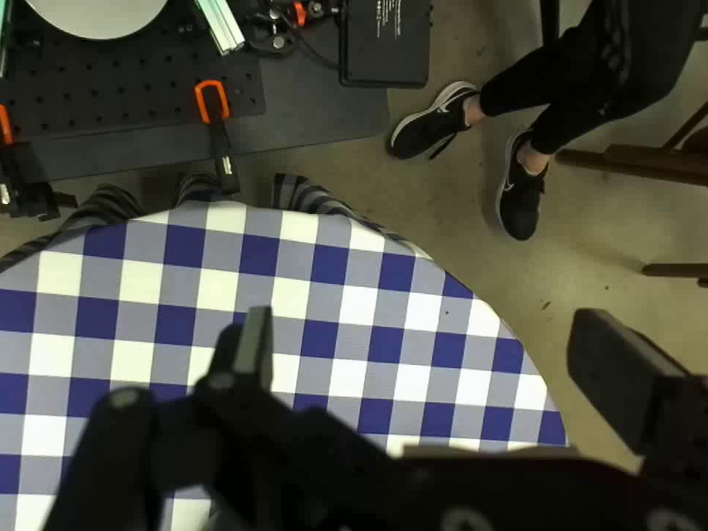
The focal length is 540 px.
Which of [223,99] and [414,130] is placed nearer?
[223,99]

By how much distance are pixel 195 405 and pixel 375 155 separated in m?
1.303

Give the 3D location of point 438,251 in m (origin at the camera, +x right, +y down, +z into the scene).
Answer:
(0.222, -0.036, 1.457)

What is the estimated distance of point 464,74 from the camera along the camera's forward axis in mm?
1395

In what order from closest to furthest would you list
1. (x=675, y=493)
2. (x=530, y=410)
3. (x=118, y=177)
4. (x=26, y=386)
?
(x=675, y=493) < (x=26, y=386) < (x=530, y=410) < (x=118, y=177)

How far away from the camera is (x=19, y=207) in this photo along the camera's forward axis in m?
0.504

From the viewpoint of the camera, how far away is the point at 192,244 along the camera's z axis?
57.2 cm

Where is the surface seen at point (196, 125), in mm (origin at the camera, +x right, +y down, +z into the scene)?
(-167, -149, 563)

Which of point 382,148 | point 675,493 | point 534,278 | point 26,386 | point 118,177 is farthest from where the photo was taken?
point 534,278

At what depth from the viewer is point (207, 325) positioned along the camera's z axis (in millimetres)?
584

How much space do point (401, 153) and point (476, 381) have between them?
2.533ft

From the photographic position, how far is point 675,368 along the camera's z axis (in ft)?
0.436

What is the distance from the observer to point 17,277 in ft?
1.746

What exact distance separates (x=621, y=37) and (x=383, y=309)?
1.876ft

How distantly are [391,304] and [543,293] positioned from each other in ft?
3.402

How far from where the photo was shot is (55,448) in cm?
55.8

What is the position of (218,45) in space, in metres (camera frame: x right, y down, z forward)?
(-0.135, -0.219, 0.531)

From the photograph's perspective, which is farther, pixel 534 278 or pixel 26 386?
pixel 534 278

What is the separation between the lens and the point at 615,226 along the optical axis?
158.6 centimetres

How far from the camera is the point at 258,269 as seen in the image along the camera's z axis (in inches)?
23.35

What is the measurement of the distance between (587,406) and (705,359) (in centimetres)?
41.3

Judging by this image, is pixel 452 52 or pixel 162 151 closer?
pixel 162 151

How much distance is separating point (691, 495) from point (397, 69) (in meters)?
0.568
